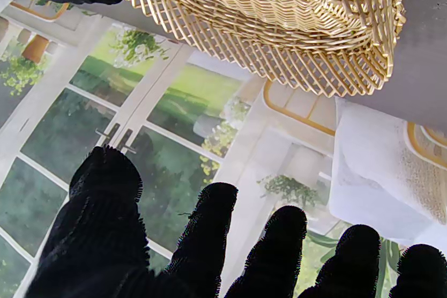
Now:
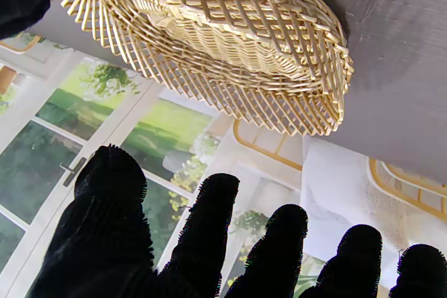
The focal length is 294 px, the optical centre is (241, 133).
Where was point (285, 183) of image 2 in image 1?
[317, 148]
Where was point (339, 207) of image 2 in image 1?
[373, 173]
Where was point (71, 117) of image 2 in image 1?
[102, 83]
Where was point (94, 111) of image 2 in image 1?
[124, 77]
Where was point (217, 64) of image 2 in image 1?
[250, 23]
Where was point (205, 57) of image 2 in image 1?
[237, 15]
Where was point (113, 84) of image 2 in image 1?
[141, 50]
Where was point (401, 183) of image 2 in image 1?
[441, 148]
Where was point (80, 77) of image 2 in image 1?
[109, 44]
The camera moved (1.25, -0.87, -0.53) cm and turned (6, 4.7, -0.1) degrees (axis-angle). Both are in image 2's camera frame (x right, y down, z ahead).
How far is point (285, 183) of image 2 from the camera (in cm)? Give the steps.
Same point in image 1: (317, 148)
Lens distortion: small
Without the rotation = (317, 148) rotated by (-6, -4.7, 0.1) degrees = (292, 179)
Parallax in x = 292 - 285 = 7 px, too small to triangulate
Depth by eye ≈ 56.1 cm
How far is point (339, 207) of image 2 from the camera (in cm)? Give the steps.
Same point in image 1: (373, 173)
Lens distortion: small
Without the rotation = (373, 173) rotated by (-6, -4.7, 0.1) degrees = (347, 203)
Parallax in x = 347 - 339 = 8 px, too small to triangulate
Depth by eye ≈ 53.0 cm
